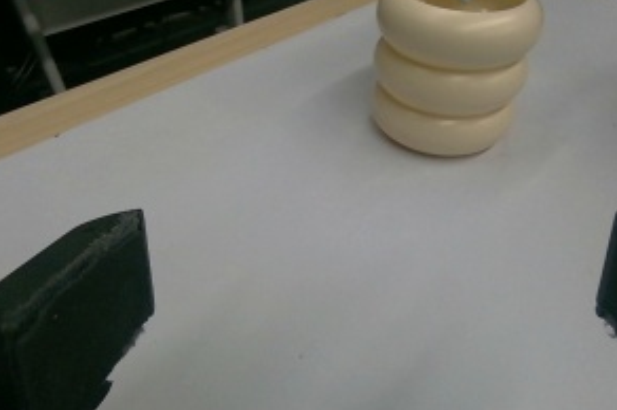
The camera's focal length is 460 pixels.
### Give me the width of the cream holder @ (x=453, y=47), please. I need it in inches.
3.7

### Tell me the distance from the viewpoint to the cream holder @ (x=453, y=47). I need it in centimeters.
26.2

